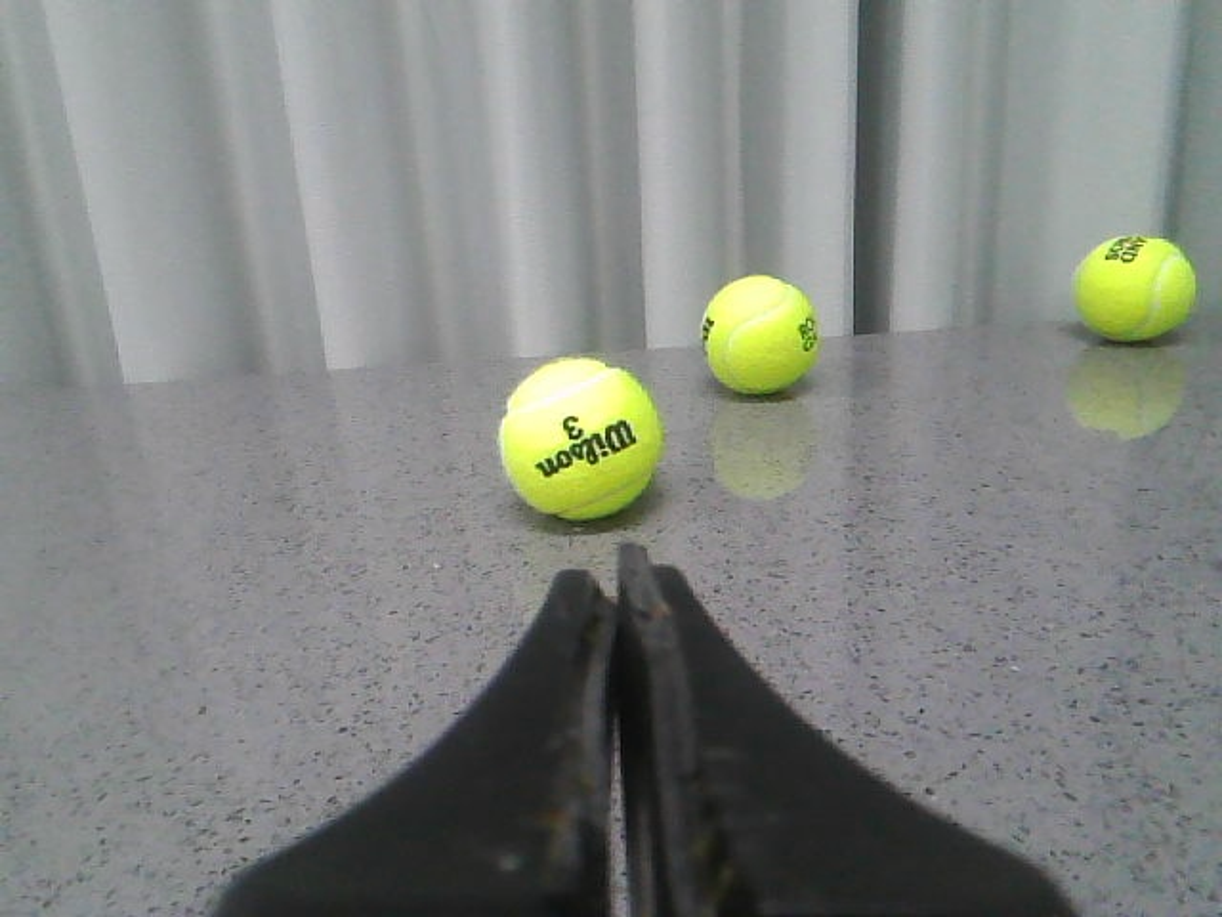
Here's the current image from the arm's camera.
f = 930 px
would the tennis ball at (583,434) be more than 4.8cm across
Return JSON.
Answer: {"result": true}
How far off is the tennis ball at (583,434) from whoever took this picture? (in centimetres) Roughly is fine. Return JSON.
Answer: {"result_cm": 36}
